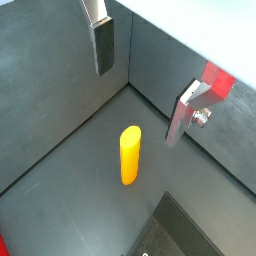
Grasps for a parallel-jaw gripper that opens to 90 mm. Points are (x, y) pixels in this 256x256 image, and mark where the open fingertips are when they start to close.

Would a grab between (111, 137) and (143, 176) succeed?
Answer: Yes

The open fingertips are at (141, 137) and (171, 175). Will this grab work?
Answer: No

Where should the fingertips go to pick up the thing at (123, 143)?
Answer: [[117, 162], [142, 142]]

